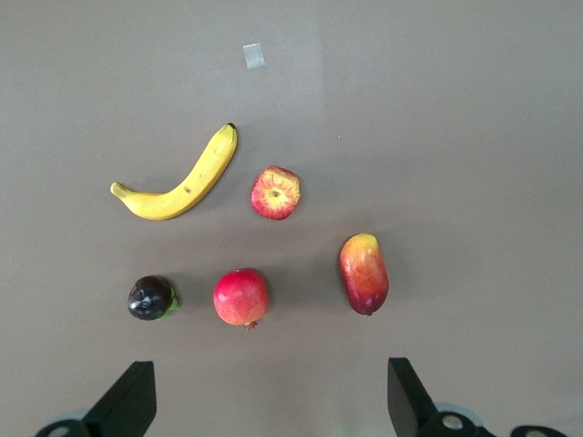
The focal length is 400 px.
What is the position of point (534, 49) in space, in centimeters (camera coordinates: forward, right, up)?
(53.7, 33.8, 23.6)

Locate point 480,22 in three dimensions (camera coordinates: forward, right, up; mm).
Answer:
(528, 258, 267)

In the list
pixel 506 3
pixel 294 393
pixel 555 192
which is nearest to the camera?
pixel 506 3

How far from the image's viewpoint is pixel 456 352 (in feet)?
2.096

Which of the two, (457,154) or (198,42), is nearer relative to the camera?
(198,42)

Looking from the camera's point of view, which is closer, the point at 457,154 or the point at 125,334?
the point at 457,154

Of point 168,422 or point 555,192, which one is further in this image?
point 168,422

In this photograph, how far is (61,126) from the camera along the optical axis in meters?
0.548

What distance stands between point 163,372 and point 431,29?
2.139 ft

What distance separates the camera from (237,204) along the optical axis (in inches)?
22.74

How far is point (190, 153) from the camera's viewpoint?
559 millimetres

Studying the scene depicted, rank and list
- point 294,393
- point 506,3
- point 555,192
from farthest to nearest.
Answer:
point 294,393 → point 555,192 → point 506,3

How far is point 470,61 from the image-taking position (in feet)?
1.767

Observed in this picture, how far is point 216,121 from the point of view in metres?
0.550

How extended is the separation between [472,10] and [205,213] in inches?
18.33

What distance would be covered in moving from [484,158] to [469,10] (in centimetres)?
20.3

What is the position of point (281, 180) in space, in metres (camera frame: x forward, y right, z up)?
(0.513, -0.013, 0.050)

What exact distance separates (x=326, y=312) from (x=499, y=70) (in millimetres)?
433

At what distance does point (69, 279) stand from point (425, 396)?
1.996 ft

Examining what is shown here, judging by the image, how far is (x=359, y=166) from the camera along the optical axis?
56.8 cm

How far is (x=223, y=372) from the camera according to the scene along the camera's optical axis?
63.9 centimetres

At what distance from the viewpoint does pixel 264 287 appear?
0.578m

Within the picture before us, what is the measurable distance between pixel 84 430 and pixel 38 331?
2.041 feet
